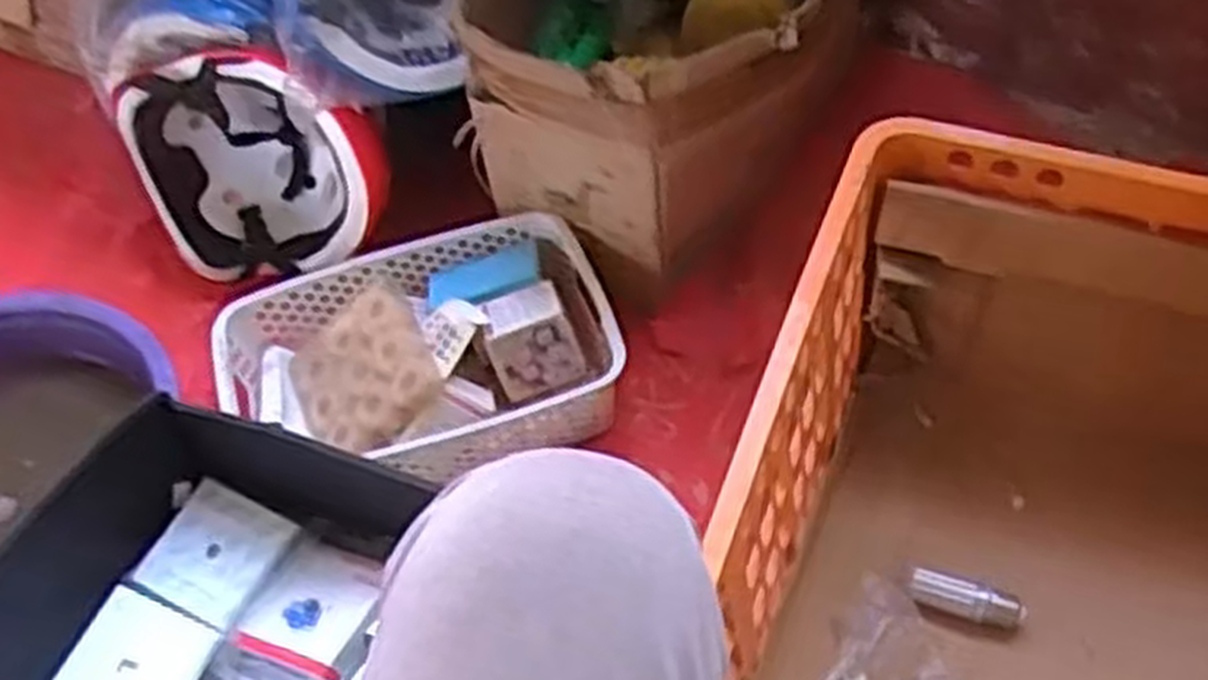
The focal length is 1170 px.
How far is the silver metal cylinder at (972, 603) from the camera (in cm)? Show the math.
Endpoints: (906, 583), (1024, 618)
Actual span: about 9.0 cm
Apparent span = sqrt((1024 - 906)^2 + (618 - 583)^2) = 123 px
Distance from the camera = focal length * actual span / apparent span = 1170 * 9.0 / 123 = 85.6 cm
